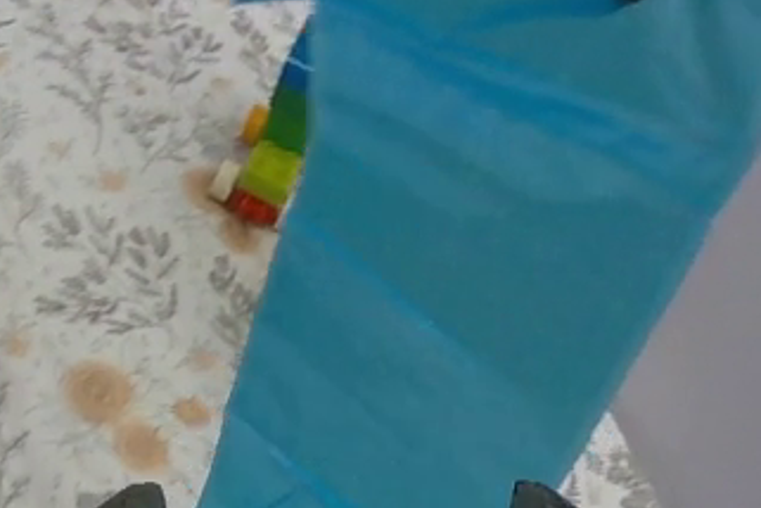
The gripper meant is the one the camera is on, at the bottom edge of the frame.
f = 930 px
Does the end effector have to travel left to line up with the blue sheet located at (529, 148)? No
After a 0.044 m push forward along its pointing axis, is the end effector still shy of the blue sheet located at (529, 148)? Yes
